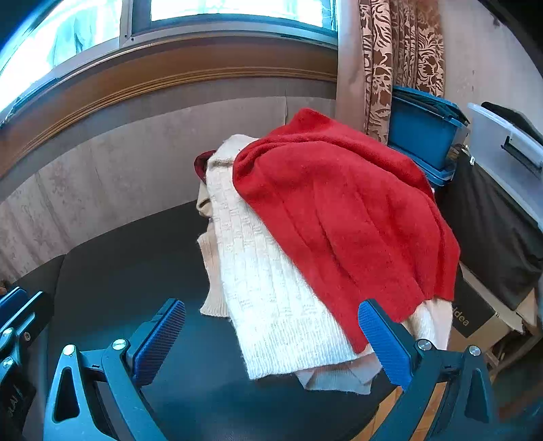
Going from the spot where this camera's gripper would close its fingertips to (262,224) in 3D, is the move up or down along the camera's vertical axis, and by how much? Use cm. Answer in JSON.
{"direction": "up", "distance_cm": 5.3}

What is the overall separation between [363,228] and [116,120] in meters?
0.49

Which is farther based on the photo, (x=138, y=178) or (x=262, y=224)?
(x=138, y=178)

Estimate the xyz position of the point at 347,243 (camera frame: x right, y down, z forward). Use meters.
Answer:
(0.086, 0.008, 0.222)

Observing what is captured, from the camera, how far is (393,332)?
7.1 centimetres

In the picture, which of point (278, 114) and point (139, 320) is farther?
point (278, 114)

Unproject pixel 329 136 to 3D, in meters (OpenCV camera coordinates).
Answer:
(0.081, -0.136, 0.254)

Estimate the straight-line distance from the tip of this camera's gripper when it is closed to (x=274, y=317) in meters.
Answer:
0.13

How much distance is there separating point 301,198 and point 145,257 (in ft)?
1.03

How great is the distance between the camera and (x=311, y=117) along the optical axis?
0.29m

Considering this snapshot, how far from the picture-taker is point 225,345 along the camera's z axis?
9.38 inches

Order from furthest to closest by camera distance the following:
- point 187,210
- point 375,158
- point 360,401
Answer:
point 187,210 → point 375,158 → point 360,401

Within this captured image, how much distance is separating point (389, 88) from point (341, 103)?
14.0 centimetres

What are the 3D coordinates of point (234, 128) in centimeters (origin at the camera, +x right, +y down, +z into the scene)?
(-8.0, -24.0, 41.7)

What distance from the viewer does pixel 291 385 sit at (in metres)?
0.20

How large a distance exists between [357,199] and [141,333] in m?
0.23

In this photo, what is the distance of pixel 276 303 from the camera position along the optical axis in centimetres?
25.2

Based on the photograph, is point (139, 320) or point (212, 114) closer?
point (139, 320)

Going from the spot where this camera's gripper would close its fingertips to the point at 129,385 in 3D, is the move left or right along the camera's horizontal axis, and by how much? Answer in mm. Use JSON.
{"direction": "left", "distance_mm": 44}

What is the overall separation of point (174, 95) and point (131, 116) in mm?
102

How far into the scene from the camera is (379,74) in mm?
339

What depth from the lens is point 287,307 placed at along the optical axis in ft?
0.81

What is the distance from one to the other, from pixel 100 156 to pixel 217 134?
279 millimetres

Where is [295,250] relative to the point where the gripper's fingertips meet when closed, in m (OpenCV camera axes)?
(0.029, -0.019, 0.125)

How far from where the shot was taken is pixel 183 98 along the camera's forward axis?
1.099ft

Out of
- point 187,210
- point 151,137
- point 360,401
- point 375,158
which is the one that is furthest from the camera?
point 187,210

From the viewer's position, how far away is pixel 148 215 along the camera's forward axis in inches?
18.15
